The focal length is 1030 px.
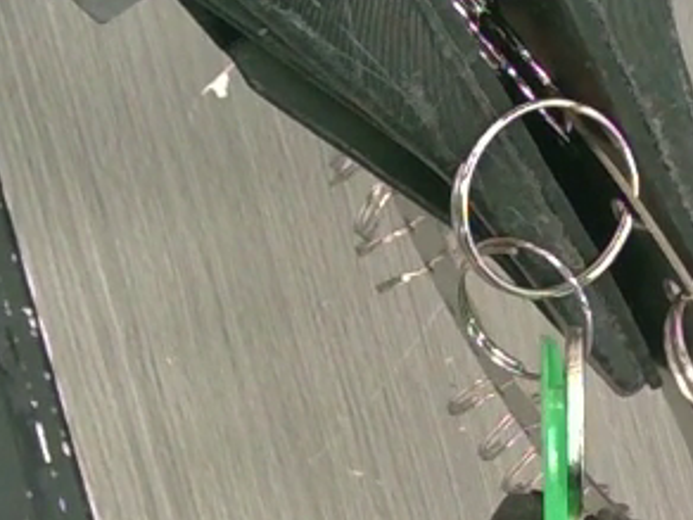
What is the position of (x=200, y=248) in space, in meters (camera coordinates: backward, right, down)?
(-0.502, -0.063, -0.004)

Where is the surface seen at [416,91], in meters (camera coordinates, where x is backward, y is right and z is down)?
(-0.111, 0.008, -0.017)

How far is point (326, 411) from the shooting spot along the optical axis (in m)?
0.501

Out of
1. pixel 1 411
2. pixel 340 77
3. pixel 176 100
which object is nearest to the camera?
pixel 340 77

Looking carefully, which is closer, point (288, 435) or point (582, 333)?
point (582, 333)

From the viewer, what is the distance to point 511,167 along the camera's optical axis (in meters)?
0.116

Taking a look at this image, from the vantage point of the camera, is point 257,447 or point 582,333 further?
point 257,447

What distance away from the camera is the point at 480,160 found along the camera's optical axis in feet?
0.378

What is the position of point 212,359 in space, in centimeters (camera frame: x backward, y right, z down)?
(-49.5, -5.9, 4.7)

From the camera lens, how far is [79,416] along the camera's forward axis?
18.94 inches

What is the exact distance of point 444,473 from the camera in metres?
0.506

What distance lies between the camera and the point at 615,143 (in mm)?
118

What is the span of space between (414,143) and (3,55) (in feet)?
1.375

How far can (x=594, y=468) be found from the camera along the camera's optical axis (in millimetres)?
521

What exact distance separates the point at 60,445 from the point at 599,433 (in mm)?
257

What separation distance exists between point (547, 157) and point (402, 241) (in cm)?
39.8

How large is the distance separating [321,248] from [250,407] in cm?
8.3

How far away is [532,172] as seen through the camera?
0.384 feet

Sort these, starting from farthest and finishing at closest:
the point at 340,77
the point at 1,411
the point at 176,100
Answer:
the point at 176,100, the point at 1,411, the point at 340,77

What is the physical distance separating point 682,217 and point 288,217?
1.306 ft

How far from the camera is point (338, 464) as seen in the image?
0.498 m
